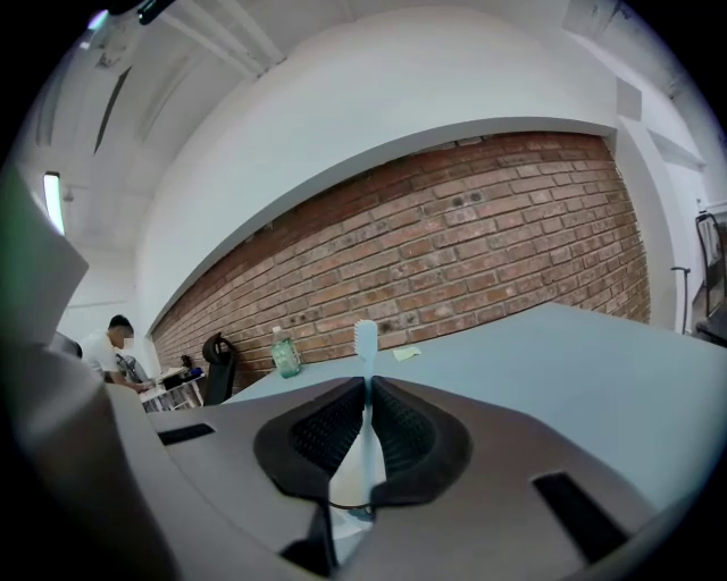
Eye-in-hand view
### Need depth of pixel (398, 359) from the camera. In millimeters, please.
approx. 528 millimeters

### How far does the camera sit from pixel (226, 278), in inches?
approx. 35.4 inches

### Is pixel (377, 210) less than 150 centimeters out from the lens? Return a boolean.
true

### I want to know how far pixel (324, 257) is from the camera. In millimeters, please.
approx. 696 millimeters

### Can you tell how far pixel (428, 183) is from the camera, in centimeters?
approx. 56.3 centimeters

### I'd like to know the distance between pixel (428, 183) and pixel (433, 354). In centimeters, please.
approx. 60.5 centimeters

